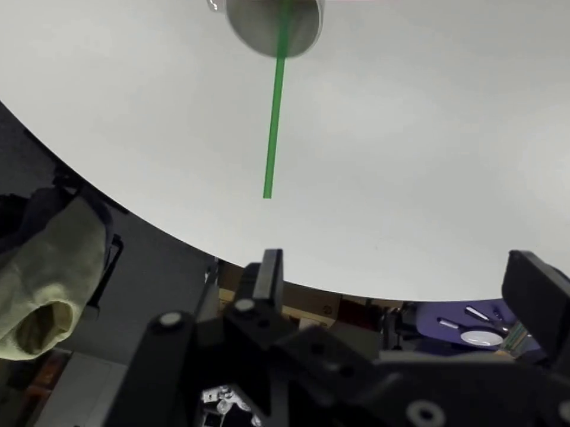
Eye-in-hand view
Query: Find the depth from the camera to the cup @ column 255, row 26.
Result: About 15.0 inches
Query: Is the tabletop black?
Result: No, it's white.
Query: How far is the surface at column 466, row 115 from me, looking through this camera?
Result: About 19.7 inches
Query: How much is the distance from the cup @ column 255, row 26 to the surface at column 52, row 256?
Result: About 51.7 inches
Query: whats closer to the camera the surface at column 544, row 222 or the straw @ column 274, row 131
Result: The straw @ column 274, row 131
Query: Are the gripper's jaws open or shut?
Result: The gripper's jaws are open.
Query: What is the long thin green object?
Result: It is a drinking straw.
